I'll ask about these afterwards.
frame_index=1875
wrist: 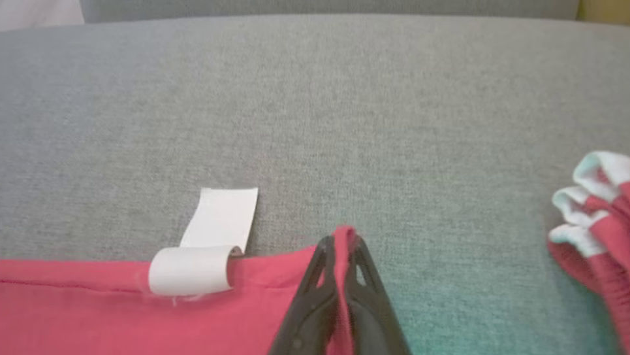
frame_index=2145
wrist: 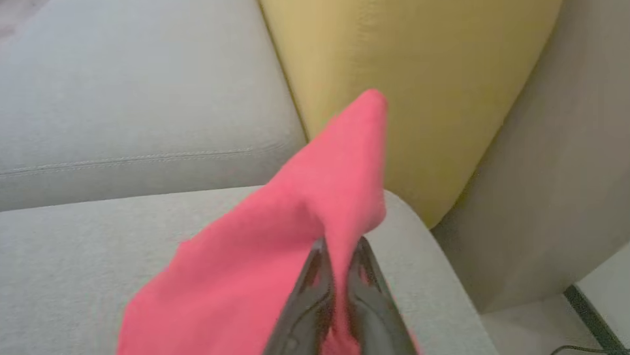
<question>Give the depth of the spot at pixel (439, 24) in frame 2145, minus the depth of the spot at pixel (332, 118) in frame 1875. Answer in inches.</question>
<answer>8.9</answer>
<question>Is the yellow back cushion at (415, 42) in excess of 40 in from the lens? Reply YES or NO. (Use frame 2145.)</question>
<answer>NO</answer>
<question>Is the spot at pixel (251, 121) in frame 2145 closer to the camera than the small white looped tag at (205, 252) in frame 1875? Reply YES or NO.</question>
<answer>NO</answer>
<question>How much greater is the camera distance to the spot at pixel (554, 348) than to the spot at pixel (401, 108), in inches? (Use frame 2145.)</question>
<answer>5.0</answer>
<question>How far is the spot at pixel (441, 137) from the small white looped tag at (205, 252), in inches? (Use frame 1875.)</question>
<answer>4.5</answer>
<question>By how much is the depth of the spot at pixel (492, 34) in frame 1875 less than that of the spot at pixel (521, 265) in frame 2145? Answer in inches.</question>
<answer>13.1</answer>
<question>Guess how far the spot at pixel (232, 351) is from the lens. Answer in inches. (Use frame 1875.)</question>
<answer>4.0</answer>
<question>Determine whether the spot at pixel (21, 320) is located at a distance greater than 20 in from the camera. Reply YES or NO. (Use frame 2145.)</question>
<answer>NO</answer>
